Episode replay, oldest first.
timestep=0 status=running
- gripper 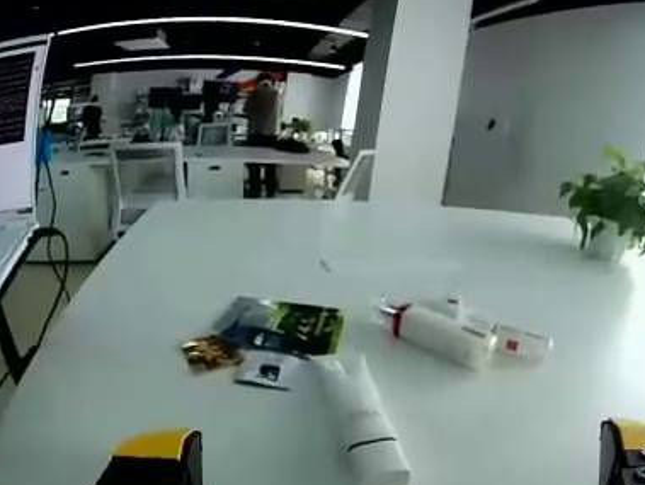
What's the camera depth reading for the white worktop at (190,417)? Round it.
Around 1 ft.
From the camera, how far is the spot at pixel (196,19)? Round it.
Around 15 ft.
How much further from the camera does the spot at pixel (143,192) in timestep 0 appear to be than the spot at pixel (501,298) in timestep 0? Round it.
Around 4 ft.
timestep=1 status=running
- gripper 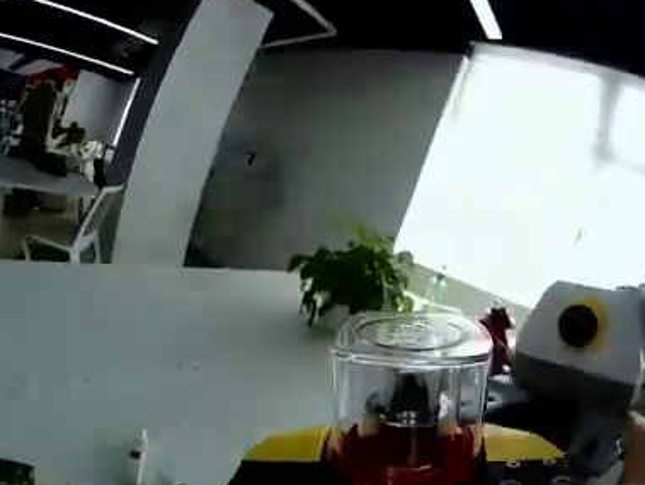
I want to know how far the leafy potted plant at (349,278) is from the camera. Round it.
Around 3 ft.
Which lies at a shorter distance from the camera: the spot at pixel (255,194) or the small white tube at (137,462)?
The small white tube at (137,462).
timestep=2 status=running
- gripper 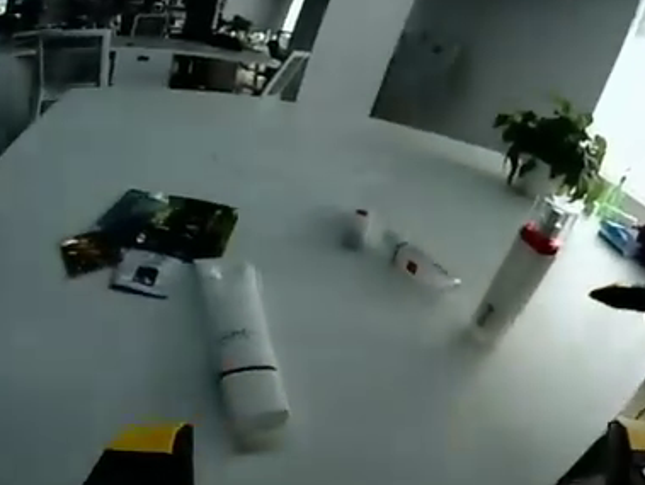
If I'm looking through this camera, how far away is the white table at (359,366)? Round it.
Around 1 ft.
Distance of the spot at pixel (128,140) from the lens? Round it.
Around 2 ft.
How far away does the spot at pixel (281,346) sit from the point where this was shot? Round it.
Around 1 ft.
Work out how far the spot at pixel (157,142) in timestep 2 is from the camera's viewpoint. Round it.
Around 2 ft.
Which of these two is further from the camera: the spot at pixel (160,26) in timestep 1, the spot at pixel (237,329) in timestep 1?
The spot at pixel (160,26) in timestep 1.
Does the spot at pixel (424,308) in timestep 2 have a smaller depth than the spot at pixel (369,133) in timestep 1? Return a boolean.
True
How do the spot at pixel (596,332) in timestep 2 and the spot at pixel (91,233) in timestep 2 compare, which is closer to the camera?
The spot at pixel (91,233) in timestep 2.
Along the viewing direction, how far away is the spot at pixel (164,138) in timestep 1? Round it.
Around 9 ft.
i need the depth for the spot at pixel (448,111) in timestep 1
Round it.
Around 8 ft.
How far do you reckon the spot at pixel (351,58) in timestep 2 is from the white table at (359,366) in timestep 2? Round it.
Around 10 ft.
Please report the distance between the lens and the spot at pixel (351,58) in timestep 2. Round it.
Around 9 ft.
